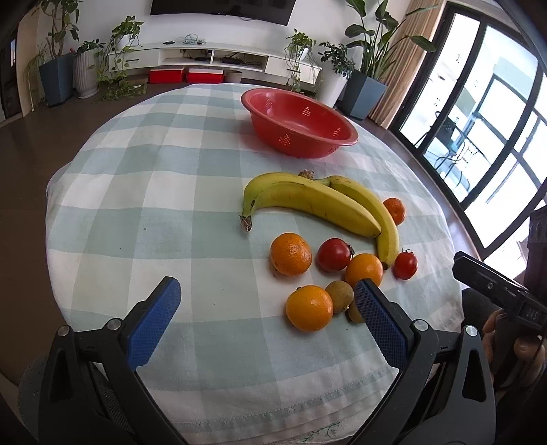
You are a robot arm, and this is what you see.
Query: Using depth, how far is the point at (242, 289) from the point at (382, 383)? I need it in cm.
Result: about 15.9 centimetres
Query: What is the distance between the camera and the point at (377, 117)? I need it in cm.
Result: about 219.5 centimetres
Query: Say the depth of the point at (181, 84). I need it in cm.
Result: about 159.9 centimetres
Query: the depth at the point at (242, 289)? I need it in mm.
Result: about 166 millimetres
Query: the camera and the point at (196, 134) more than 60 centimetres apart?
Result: no
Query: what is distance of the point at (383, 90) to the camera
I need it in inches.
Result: about 68.7 inches
